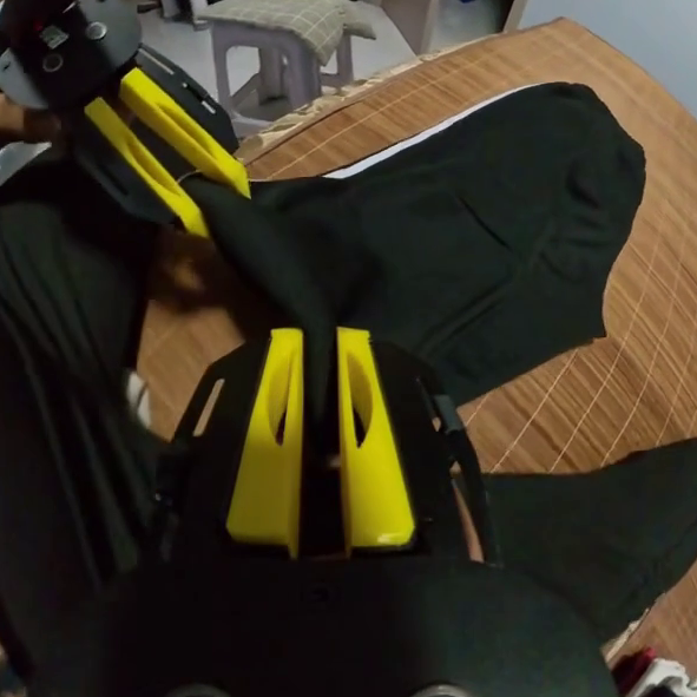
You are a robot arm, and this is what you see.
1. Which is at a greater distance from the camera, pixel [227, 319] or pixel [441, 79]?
Pixel [441, 79].
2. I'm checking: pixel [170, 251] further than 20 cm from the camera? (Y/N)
Y.
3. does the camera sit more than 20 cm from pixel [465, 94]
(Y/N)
Y.
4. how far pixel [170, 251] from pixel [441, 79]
About 59.6 cm.
